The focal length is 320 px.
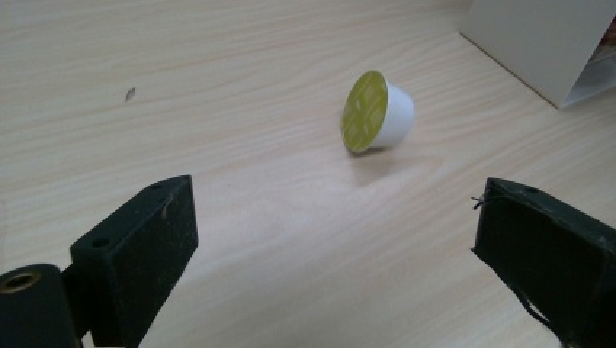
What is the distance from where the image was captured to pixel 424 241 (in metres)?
0.19

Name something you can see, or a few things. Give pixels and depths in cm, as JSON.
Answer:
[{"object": "box", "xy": [539, 44], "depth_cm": 26.6}, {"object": "capsule", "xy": [378, 110], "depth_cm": 19.6}]

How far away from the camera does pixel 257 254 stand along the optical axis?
174 millimetres

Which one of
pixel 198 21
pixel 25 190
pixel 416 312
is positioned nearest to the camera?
pixel 416 312

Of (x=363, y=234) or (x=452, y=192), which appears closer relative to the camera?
(x=363, y=234)

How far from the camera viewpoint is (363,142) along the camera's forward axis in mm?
205

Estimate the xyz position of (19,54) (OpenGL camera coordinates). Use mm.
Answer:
(-236, 98, -257)

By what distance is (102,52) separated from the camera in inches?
10.49

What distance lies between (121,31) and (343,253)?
0.922 ft

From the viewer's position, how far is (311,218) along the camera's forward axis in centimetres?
18.9

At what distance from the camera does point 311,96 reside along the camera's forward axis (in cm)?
25.4

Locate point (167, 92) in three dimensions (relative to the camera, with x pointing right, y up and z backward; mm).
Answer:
(-109, 64, -244)

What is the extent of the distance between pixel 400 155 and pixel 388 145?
0.054 ft

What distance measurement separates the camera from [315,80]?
10.49 inches

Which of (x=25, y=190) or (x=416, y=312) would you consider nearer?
(x=416, y=312)

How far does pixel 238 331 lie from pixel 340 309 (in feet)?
0.17

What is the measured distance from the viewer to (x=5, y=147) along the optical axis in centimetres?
20.2
